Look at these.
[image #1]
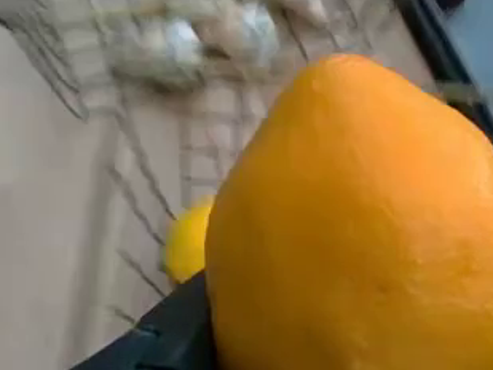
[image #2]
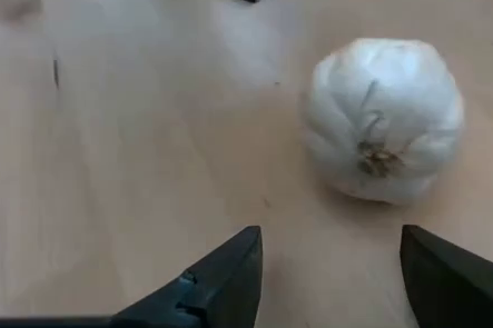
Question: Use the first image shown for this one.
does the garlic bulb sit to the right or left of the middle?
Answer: left

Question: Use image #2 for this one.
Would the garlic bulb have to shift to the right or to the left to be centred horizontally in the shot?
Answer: left

